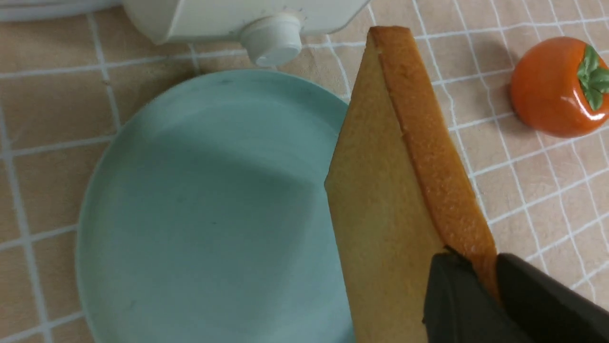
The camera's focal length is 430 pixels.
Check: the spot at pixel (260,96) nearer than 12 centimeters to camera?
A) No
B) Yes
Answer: A
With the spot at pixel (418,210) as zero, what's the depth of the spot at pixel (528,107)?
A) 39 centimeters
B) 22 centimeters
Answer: B
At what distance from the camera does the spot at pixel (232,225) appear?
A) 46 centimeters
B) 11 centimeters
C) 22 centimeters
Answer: C
